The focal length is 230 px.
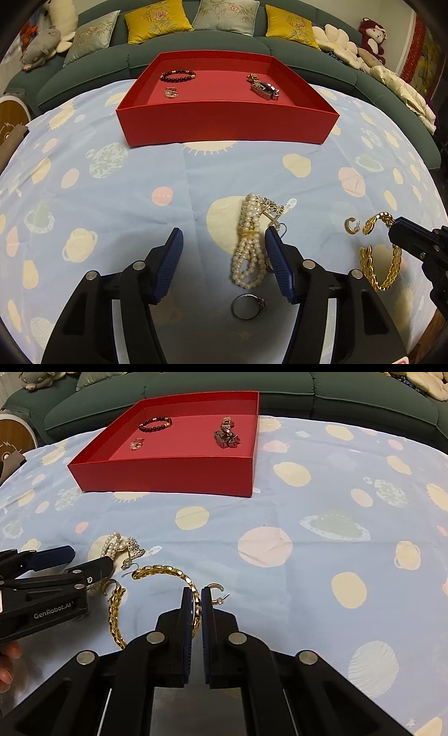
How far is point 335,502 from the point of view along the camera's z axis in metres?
0.225

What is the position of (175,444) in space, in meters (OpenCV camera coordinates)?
(-0.074, -0.171, 0.321)

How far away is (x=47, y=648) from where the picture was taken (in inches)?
5.91

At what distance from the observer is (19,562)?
0.144m

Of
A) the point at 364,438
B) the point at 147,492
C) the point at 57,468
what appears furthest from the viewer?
the point at 57,468

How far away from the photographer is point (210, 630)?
0.301 feet

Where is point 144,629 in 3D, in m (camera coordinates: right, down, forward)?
(-0.060, 0.060, 0.163)

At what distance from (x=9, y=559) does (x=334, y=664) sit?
0.908 feet

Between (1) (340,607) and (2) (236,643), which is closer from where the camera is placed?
(2) (236,643)

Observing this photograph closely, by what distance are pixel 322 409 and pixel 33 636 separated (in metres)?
1.056

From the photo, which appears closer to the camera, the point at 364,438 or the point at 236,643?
the point at 236,643

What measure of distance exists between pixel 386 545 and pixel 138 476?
0.280 m

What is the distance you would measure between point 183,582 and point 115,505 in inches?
5.61

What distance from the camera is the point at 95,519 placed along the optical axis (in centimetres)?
24.1

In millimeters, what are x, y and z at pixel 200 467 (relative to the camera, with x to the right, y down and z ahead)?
(-23, -86, 214)

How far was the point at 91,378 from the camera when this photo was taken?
907mm

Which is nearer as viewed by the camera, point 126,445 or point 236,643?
point 236,643

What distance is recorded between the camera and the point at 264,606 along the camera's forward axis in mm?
169

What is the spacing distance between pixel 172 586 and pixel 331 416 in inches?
37.33

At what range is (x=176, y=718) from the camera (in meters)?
0.124

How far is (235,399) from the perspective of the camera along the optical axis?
343mm

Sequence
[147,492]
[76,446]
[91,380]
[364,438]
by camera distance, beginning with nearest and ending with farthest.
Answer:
[147,492]
[364,438]
[76,446]
[91,380]

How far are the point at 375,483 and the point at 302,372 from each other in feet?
2.535
